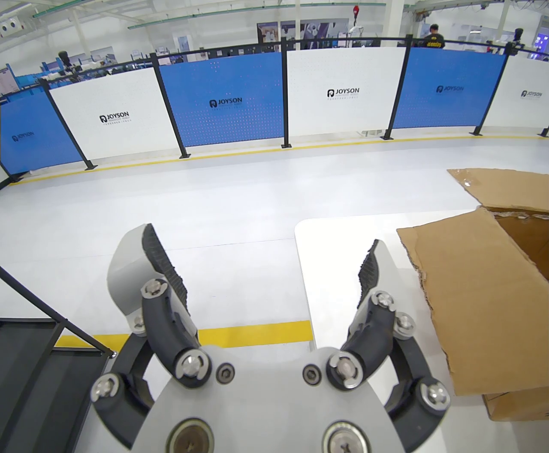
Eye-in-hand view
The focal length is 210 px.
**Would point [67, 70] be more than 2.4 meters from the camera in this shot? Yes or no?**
yes

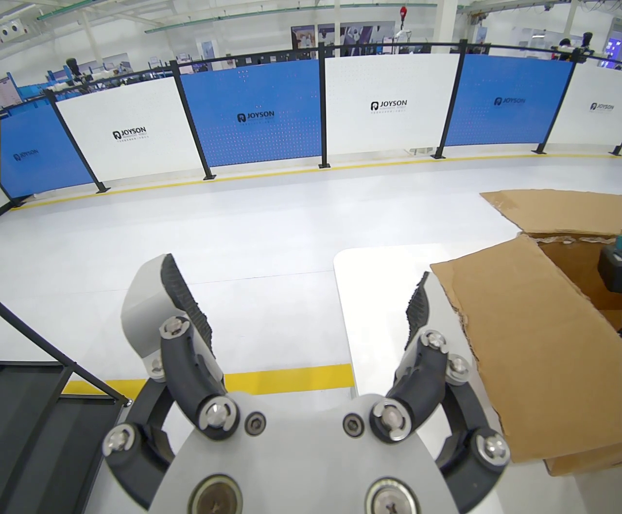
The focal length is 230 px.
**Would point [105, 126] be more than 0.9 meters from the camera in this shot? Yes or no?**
yes

